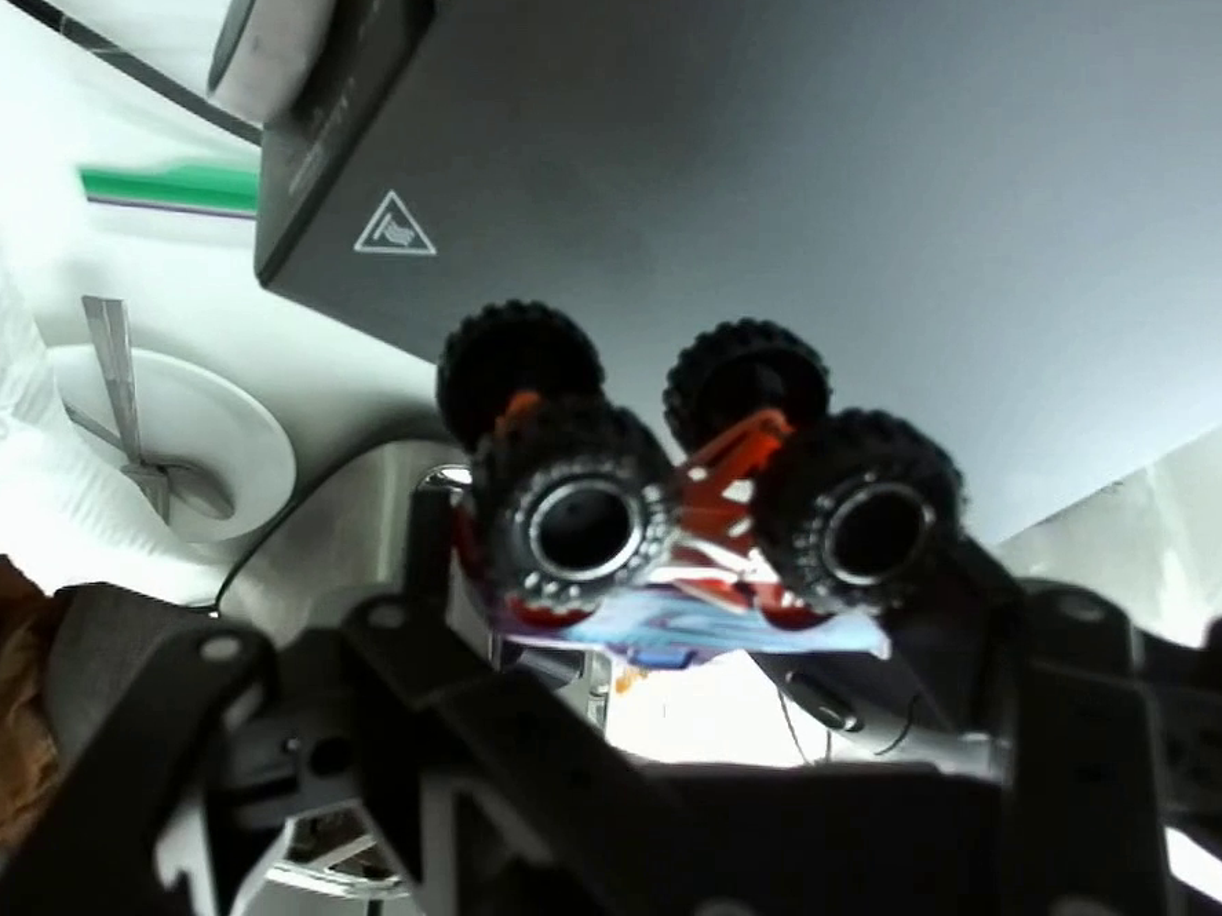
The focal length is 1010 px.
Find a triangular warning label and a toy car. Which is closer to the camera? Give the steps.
Triangular warning label: pixel (396, 236), depth ≈ 20.1 cm
Toy car: pixel (744, 548), depth ≈ 15.2 cm
Depths: 15.2 < 20.1
Answer: toy car
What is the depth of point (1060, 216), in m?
0.192
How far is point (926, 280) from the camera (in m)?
0.205
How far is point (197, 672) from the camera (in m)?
0.108
